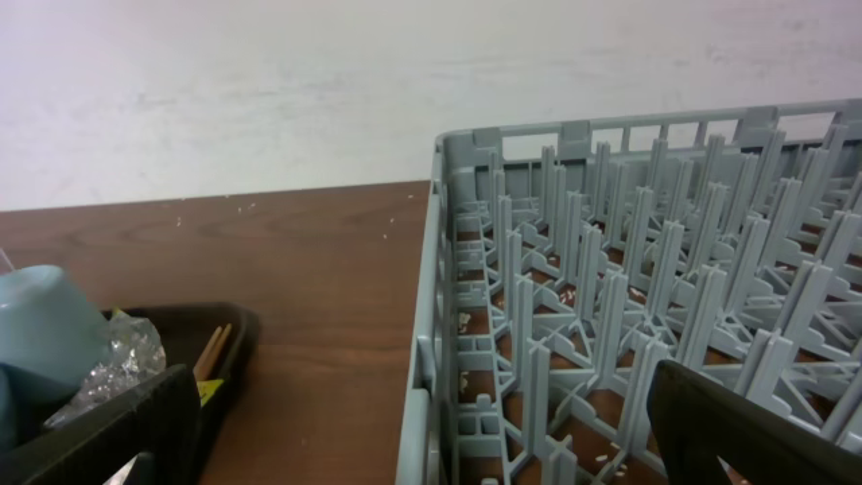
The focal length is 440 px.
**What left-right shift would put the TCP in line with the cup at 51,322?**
left 25.8 cm

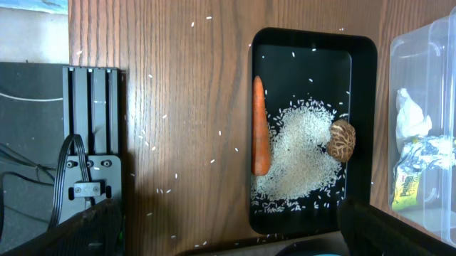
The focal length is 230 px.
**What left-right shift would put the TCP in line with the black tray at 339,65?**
right 16.8 cm

